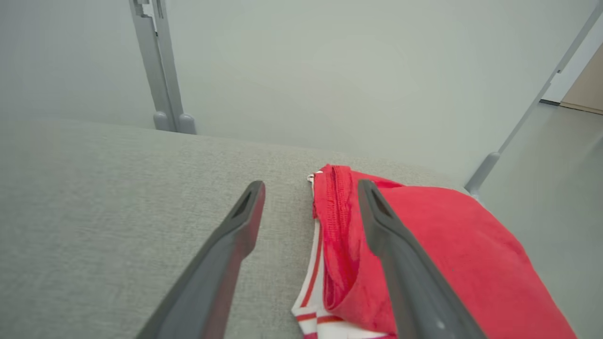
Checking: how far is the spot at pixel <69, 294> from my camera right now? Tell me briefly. From the viewpoint of this photo, the spot at pixel <69, 294> is 14.1 centimetres away.
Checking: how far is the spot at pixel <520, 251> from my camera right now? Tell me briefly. From the viewpoint of this photo, the spot at pixel <520, 251> is 20.5 centimetres away.
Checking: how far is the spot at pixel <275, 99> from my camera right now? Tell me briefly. From the viewpoint of this photo, the spot at pixel <275, 99> is 61.7 centimetres away.
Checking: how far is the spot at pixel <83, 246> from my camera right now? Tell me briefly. From the viewpoint of this photo, the spot at pixel <83, 246> is 16.8 centimetres away.
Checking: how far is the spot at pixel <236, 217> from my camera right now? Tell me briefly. From the viewpoint of this photo, the spot at pixel <236, 217> is 8.5 centimetres away.
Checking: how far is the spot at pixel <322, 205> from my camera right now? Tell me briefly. From the viewpoint of this photo, the spot at pixel <322, 205> is 19.4 centimetres away.
